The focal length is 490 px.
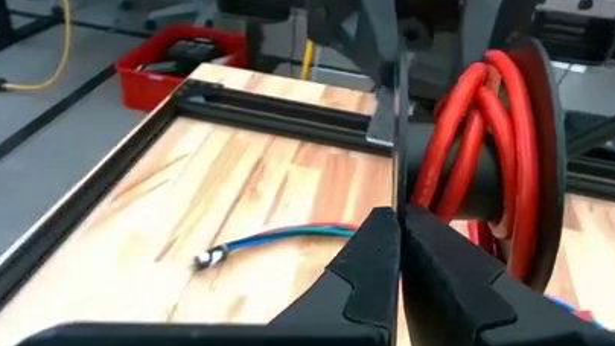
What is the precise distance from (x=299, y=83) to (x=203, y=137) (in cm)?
23.1

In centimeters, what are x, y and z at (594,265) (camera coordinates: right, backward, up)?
(33.6, -55.9, -10.9)

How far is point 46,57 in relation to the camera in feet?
9.017

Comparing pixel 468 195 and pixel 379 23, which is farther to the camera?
pixel 379 23

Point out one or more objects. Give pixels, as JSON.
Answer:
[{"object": "cord", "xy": [460, 140]}]

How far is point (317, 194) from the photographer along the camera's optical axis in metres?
0.628

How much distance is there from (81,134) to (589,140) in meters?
2.036

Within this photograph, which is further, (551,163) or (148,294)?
(148,294)

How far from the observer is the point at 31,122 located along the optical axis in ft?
7.213

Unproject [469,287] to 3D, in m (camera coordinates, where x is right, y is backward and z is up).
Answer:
(0.022, -0.067, -0.016)

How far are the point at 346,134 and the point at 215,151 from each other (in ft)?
0.613

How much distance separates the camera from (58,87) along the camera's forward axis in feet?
8.115

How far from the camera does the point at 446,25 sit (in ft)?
0.724

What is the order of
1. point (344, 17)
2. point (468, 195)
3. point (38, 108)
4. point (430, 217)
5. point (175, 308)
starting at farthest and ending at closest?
point (38, 108), point (175, 308), point (344, 17), point (468, 195), point (430, 217)

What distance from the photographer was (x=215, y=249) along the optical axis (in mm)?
514

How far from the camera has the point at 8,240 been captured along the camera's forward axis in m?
1.642

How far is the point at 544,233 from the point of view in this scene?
10.7cm

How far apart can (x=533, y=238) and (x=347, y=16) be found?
123mm
